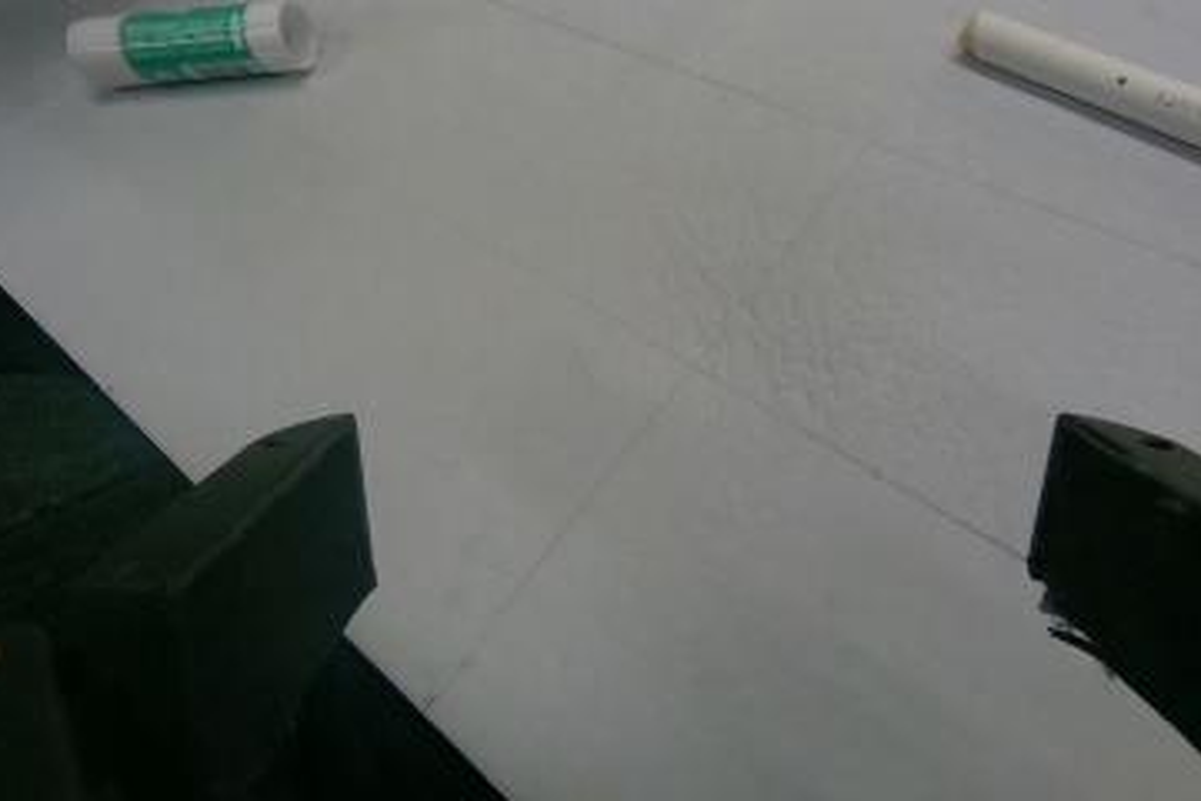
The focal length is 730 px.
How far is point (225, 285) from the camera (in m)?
0.244
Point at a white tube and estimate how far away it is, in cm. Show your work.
Pixel: (225, 41)
Opposite edges: (71, 54), (314, 33)
Apparent span = √((314 - 71)² + (54 - 33)²) = 244 px
Real span ≈ 9.9 cm
Distance = focal length × real span / apparent span = 730 × 9.9 / 244 = 29.6 cm
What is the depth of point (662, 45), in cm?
25.7
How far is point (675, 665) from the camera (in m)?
0.166
